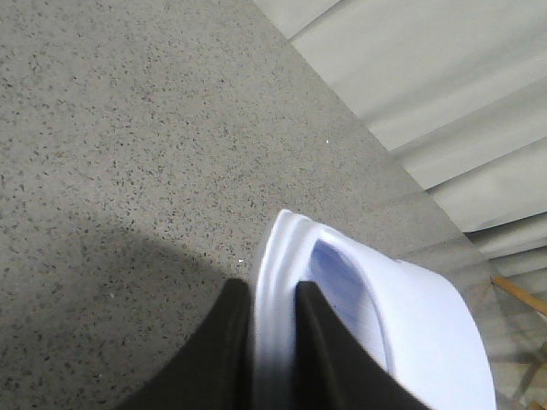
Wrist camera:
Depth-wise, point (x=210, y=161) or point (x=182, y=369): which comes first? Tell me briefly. Closer: point (x=182, y=369)
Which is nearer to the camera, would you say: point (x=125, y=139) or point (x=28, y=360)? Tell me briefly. I'd say point (x=28, y=360).
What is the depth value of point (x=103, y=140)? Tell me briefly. About 27.5 cm.
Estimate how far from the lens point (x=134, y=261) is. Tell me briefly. Roughly 26.5 cm from the viewpoint.
